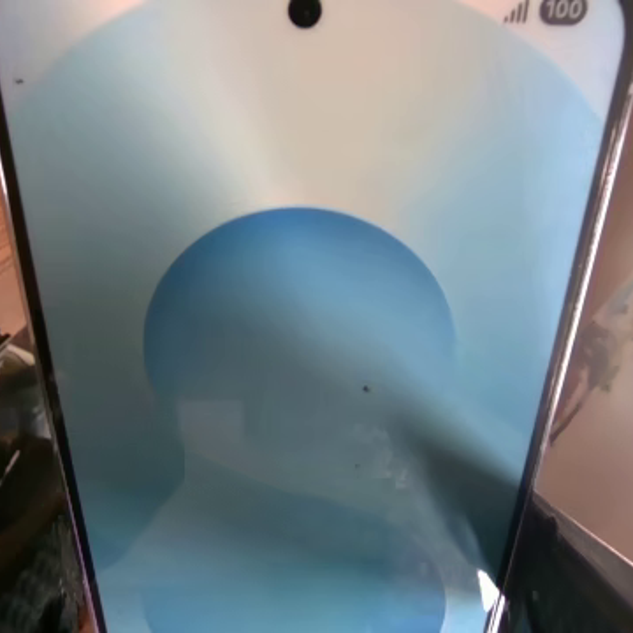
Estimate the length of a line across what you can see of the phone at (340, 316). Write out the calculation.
True span ≈ 7.3 cm
Edges: (29, 316), (575, 316)
Span in pixels = 575 - 29 = 546 px
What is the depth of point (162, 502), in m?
0.09
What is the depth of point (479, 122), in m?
0.07
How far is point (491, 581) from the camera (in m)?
0.09
